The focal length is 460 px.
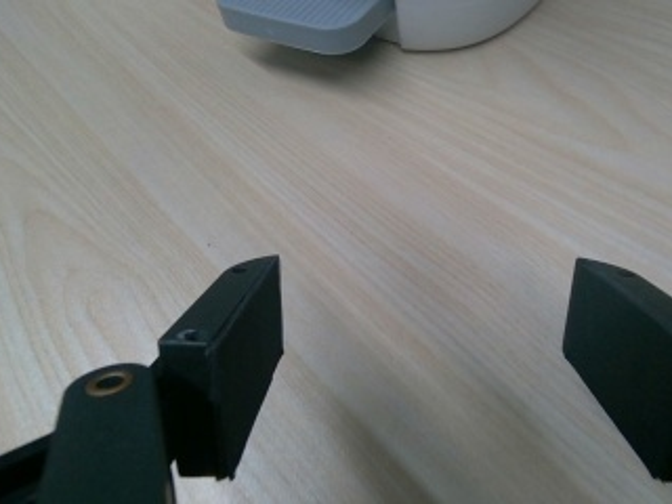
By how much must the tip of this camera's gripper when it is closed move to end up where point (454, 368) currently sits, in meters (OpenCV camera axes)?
(0.013, 0.026, 0.013)

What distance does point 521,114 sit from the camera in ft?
0.56

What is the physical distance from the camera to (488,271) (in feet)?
0.45

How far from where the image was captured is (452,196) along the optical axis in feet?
0.51

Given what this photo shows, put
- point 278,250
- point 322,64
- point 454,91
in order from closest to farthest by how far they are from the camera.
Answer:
point 278,250, point 454,91, point 322,64

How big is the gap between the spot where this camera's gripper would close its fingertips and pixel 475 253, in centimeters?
4.0

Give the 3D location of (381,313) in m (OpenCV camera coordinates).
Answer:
(0.014, 0.019, 0.137)

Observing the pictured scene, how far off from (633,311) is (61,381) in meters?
0.15

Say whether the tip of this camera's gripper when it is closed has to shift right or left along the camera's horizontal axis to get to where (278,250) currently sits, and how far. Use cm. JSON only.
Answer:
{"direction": "left", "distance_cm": 3.8}

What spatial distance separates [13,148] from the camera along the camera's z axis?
0.673ft

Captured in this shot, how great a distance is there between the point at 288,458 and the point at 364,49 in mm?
170

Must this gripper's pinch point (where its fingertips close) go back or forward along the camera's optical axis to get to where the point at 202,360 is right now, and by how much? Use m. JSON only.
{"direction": "back", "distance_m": 0.046}

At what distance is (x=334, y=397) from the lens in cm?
12.6

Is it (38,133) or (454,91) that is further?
(38,133)

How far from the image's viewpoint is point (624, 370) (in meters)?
0.07

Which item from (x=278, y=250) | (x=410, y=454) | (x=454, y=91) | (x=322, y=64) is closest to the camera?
(x=410, y=454)

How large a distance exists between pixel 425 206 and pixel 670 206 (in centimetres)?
8.0

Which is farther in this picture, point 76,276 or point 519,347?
point 76,276

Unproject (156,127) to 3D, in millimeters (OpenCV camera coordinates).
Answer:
(-74, -52, 198)

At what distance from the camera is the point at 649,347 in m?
0.07

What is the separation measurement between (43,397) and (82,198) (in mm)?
76

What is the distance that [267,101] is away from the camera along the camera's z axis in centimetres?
19.6

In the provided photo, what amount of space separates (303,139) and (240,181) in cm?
3.0

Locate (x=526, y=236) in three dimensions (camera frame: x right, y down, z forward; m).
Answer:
(0.061, -0.005, 0.142)

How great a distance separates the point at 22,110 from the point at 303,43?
0.449 ft

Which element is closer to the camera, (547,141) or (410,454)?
(410,454)

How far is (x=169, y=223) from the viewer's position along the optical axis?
0.17 metres
